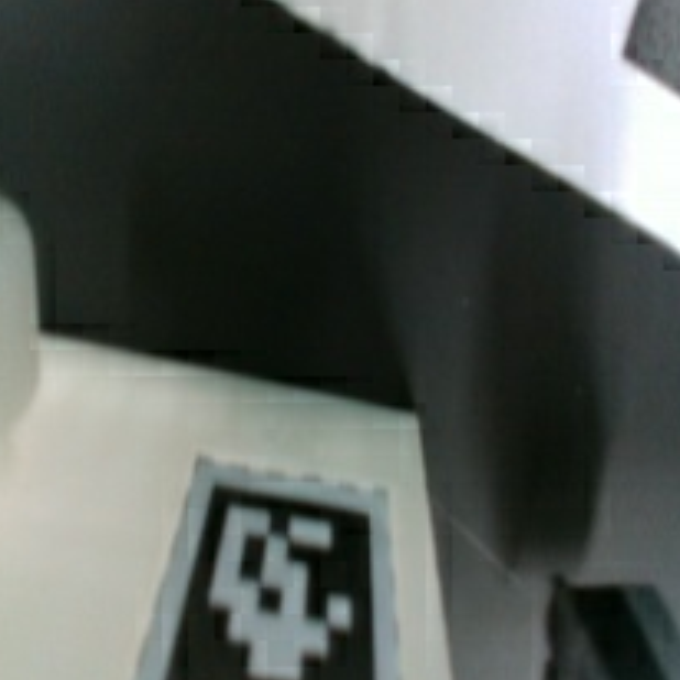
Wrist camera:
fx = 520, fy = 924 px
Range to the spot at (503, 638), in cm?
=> Approximately 9 centimetres.
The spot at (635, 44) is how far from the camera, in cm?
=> Roughly 7 centimetres from the viewpoint.
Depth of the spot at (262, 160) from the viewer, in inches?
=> Close to 3 inches.
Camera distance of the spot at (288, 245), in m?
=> Estimated at 0.08 metres.
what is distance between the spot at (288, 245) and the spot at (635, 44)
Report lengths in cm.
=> Roughly 5 centimetres in a straight line.
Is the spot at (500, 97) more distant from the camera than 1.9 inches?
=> Yes
